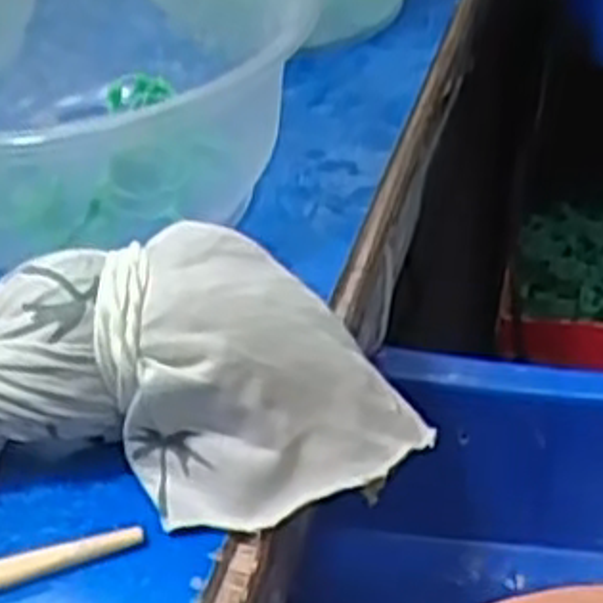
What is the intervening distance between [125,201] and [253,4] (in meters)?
0.073

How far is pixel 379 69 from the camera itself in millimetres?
412

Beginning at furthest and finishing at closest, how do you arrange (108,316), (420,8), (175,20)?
(420,8) > (175,20) > (108,316)

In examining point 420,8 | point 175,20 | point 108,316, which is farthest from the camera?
point 420,8

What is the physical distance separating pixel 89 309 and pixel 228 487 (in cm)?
4.8

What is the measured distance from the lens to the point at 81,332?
0.244m

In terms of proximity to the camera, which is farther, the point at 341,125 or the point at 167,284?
the point at 341,125

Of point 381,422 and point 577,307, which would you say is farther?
point 577,307

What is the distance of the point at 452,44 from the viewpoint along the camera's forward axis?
447 mm

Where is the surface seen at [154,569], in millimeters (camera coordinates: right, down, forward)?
(-30, 55, 246)

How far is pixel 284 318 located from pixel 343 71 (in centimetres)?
17.6

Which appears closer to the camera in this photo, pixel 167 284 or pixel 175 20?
pixel 167 284

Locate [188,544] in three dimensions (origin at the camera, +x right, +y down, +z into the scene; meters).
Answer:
(-0.024, 0.051, 0.251)

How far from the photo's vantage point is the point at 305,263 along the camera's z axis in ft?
1.090

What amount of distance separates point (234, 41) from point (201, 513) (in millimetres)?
169

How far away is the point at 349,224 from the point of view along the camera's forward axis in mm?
339

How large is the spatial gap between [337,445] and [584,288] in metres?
0.438

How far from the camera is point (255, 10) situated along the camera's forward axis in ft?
1.165

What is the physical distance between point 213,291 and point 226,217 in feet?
0.315

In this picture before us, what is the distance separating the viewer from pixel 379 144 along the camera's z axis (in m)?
0.373

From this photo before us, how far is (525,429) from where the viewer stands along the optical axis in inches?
15.26

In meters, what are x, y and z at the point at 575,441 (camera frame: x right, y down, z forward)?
(0.088, 0.045, 0.388)

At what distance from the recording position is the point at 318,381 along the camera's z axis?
0.836ft
